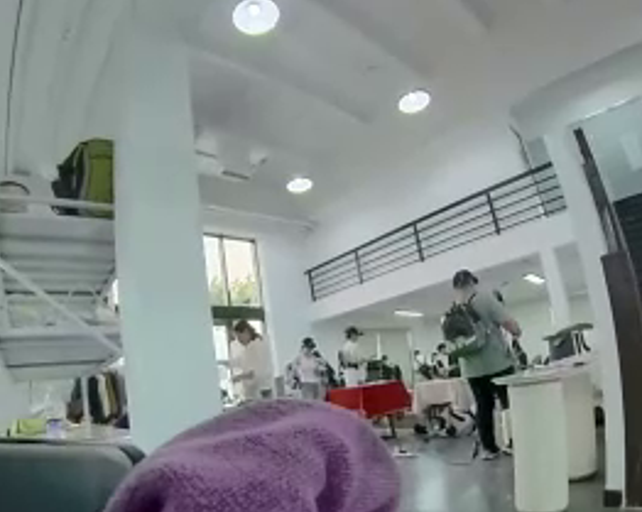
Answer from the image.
Query: Please report the distance between the lens and the surface at <42, 113>.
Result: The z-distance from the camera to the surface at <42, 113> is 1.8 m.
Query: Which has more distance from the camera: the surface at <238, 309> or the surface at <148, 42>?
Result: Between the surface at <238, 309> and the surface at <148, 42>, the one that lies farther from the camera is the surface at <238, 309>.
Query: Estimate how far from the lens the surface at <138, 304> is.
Result: The picture puts the surface at <138, 304> at a depth of 1.0 m.
Query: How far do you reckon the surface at <148, 42> is from the surface at <138, 304>?
Result: The distance of the surface at <148, 42> from the surface at <138, 304> is about 1.1 m.
